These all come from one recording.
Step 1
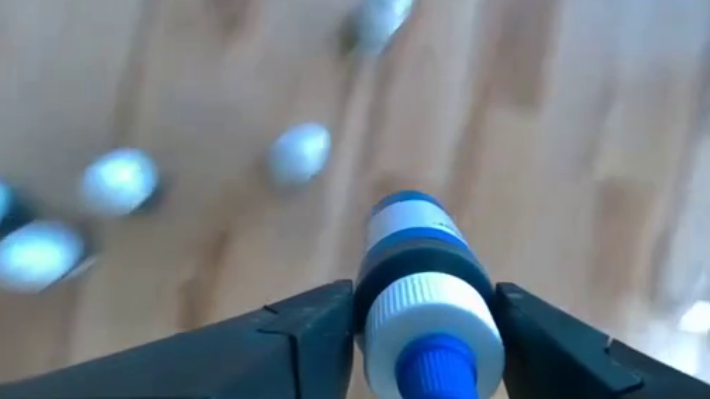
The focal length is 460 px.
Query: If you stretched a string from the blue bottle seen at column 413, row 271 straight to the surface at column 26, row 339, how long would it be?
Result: 15.1cm.
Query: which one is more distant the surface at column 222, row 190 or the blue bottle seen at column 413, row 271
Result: The surface at column 222, row 190.
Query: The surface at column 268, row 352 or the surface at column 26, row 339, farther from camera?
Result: The surface at column 26, row 339.
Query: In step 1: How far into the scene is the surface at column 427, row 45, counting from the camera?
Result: 21.3cm.
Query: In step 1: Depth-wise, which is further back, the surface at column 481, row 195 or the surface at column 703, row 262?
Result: The surface at column 703, row 262.
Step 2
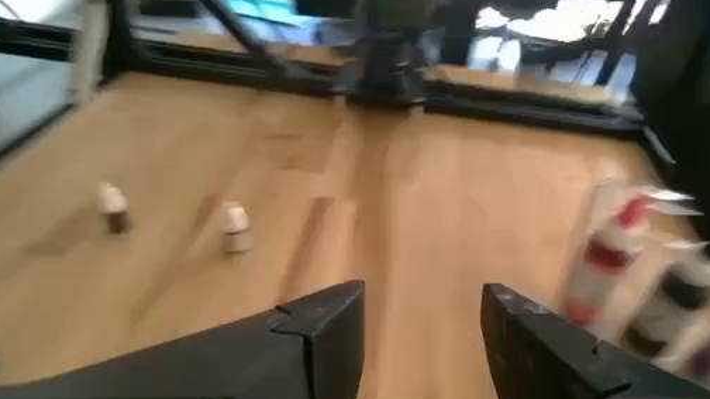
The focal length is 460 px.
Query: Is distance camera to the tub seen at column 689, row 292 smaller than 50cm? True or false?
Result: True.
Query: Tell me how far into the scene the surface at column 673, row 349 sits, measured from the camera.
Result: 33.5cm.
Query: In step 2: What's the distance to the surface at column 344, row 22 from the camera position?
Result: 88.2cm.
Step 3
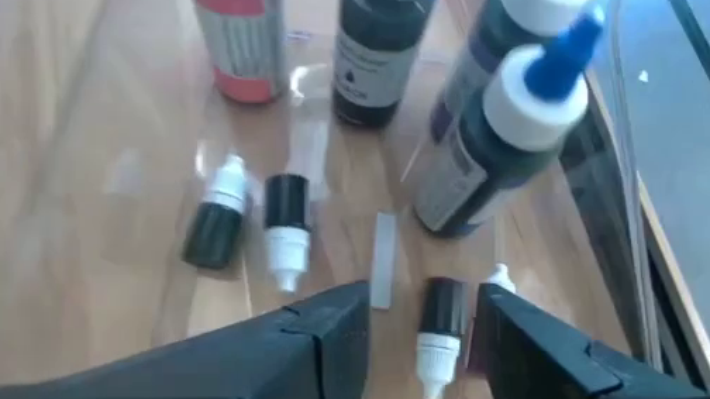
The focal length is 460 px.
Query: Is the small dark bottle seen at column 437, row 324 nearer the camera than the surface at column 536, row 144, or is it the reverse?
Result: The surface at column 536, row 144.
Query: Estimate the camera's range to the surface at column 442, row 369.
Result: 18.2cm.
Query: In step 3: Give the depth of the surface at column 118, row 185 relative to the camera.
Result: 20.2cm.
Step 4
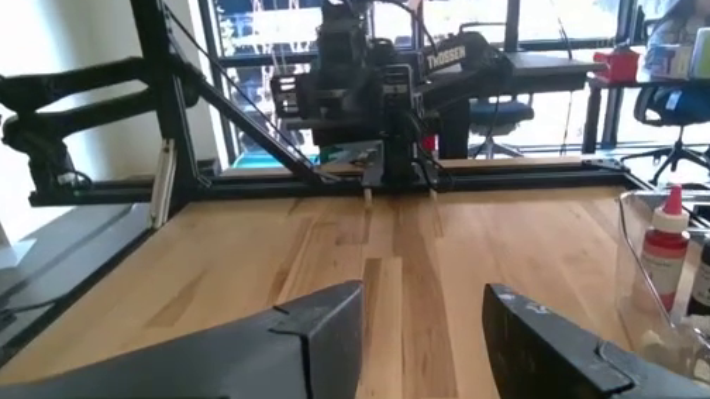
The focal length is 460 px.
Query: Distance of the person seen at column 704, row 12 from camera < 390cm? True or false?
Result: True.
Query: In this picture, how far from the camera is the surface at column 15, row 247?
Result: 249.4cm.
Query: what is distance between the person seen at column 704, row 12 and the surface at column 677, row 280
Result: 252.8cm.
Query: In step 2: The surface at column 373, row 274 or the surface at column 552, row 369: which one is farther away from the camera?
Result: The surface at column 373, row 274.
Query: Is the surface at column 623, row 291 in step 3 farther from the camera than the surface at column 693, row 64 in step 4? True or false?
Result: False.
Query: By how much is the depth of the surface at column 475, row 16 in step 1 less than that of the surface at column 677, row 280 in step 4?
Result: 16.7cm.
